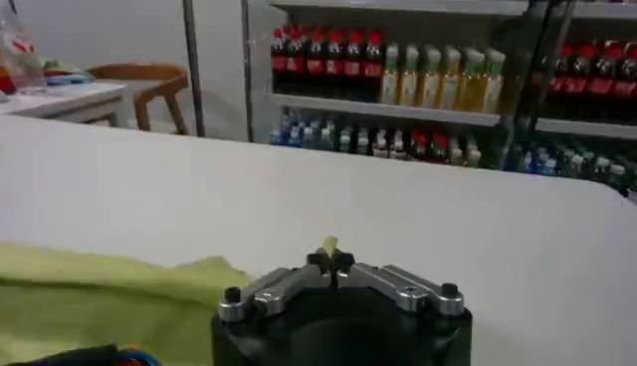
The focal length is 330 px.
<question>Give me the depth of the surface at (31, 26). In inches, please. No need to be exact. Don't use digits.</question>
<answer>Eighty-one inches.</answer>
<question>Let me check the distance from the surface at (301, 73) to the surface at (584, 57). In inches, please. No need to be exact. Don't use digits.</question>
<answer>Thirty-eight inches.</answer>
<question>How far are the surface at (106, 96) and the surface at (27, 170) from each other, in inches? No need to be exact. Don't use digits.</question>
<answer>Twenty-three inches.</answer>
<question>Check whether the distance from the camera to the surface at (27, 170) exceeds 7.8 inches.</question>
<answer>Yes.</answer>
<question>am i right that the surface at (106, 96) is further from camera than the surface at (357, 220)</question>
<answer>Yes.</answer>
